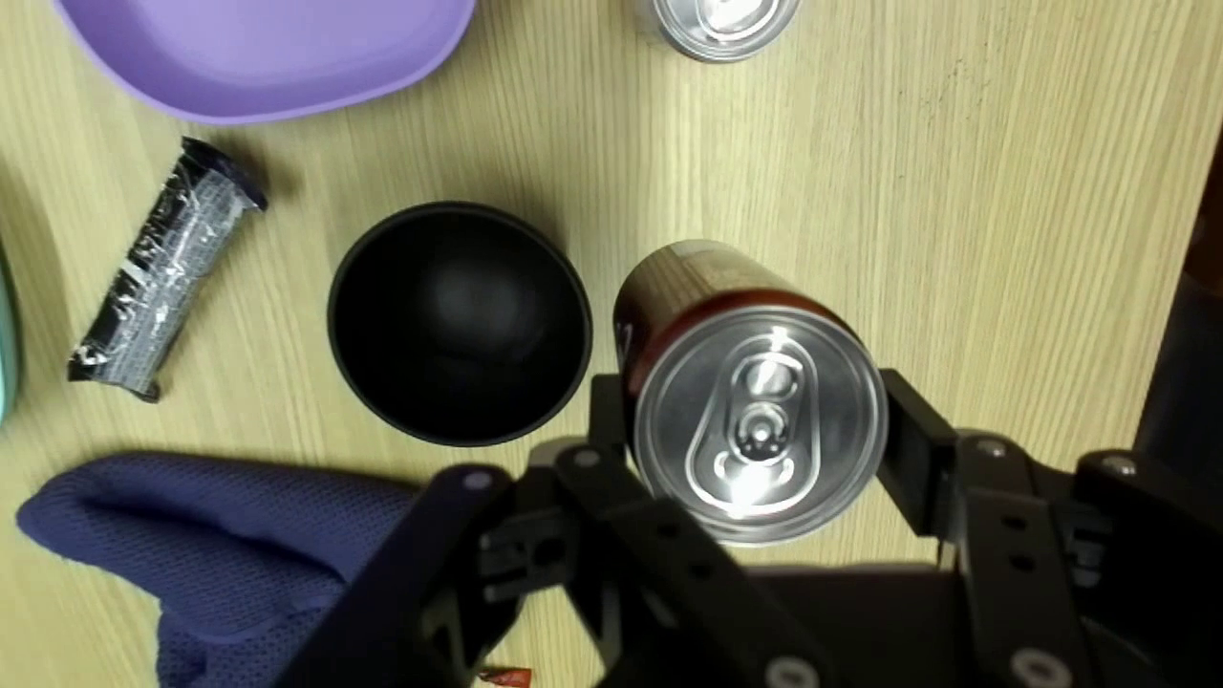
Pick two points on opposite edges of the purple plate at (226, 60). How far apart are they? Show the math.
Physical size ≈ 14.6 cm
Edges: (97, 62), (440, 62)
Apparent size = 440 - 97 = 343 px
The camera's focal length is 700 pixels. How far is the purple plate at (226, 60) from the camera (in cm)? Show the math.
Depth = focal length × physical size / apparent size = 700 × 14.6 / 343 = 29.8 cm
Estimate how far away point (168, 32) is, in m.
0.32
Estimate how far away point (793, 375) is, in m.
0.15
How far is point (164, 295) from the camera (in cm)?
35.2
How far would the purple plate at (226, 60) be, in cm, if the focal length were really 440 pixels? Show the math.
Depth = focal length × physical size / apparent size = 440 × 14.6 / 343 = 18.7 cm
